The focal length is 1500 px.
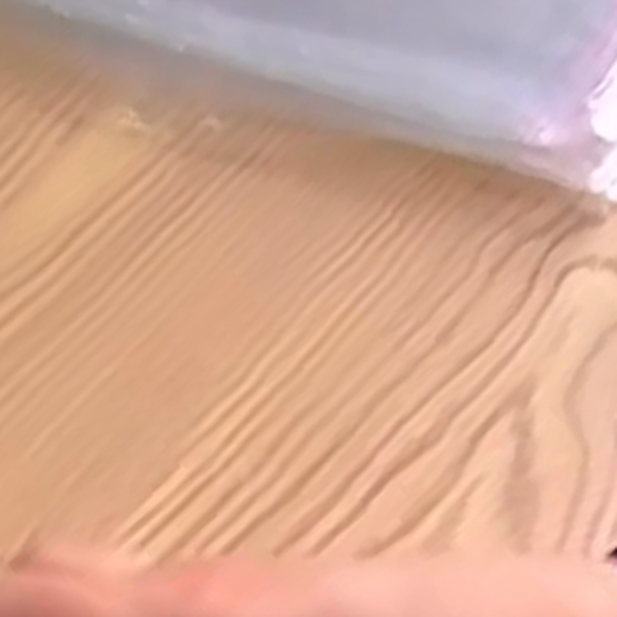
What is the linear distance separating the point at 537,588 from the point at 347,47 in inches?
13.43

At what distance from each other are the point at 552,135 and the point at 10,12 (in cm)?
23.6

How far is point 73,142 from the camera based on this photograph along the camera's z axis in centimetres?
59.1

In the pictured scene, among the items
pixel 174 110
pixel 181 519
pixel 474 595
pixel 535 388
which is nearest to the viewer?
pixel 474 595

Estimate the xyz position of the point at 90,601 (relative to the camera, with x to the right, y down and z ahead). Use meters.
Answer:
(-0.044, 0.059, 0.299)

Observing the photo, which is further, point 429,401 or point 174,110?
point 174,110

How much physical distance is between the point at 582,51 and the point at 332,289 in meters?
0.179

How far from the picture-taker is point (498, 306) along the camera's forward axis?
539mm

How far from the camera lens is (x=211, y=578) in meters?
0.306

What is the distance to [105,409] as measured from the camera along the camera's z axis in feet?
1.608

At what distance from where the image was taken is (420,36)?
2.027 ft

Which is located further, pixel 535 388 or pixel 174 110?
pixel 174 110

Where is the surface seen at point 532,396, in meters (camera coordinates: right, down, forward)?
(0.075, 0.029, 0.513)

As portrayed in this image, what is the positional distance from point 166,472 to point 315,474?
0.048 meters

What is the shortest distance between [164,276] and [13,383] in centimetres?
7.1

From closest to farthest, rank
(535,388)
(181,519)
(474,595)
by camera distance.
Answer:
(474,595) → (181,519) → (535,388)

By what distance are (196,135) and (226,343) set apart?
0.110m

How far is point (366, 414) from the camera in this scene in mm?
501

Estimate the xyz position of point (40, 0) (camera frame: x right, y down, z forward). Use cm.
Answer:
(-11.6, -13.3, 64.0)

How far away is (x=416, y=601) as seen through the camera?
0.306 meters

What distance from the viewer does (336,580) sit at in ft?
1.022

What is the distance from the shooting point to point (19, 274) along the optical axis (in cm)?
53.1

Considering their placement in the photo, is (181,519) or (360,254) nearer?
(181,519)
